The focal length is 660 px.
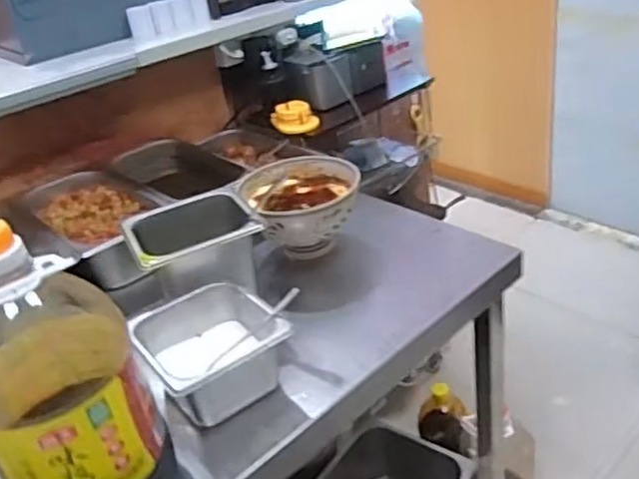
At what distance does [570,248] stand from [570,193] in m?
0.252

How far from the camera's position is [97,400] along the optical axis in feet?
2.017

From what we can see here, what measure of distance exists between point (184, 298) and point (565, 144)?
199.6 cm

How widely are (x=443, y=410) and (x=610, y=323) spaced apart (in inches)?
41.71

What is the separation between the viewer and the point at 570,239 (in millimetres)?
2471

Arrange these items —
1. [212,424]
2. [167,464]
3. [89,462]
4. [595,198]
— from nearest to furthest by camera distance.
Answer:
[89,462] < [167,464] < [212,424] < [595,198]

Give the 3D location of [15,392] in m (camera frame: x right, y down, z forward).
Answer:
(-0.315, 0.159, 0.726)

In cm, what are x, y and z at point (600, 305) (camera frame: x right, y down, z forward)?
(100.6, 23.6, 228.9)

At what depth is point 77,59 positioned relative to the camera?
121.3 centimetres

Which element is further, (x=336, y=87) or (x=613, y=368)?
(x=613, y=368)

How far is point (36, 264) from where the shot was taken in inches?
23.77

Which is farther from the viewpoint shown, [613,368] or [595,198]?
[595,198]

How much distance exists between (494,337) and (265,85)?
2.411 ft

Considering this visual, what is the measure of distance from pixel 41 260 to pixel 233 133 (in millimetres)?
890

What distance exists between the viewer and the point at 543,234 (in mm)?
2513

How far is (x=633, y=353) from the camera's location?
7.146 feet

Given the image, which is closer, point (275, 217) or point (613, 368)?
point (275, 217)

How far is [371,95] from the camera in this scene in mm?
1529

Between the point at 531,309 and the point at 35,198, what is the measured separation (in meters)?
1.836

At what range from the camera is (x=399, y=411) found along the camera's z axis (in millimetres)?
1848

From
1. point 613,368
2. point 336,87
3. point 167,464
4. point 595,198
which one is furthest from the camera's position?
point 595,198

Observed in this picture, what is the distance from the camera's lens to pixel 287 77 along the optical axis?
4.673 feet

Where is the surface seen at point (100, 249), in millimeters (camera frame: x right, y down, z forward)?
(-340, 15, 1068)
